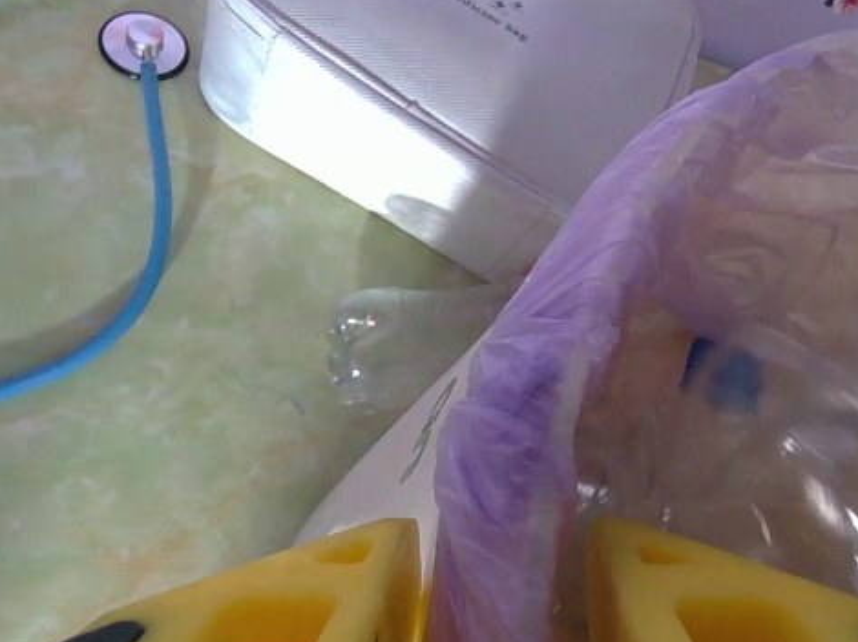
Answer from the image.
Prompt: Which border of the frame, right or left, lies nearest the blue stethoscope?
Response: Left.

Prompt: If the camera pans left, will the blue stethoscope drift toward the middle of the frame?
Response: Yes.

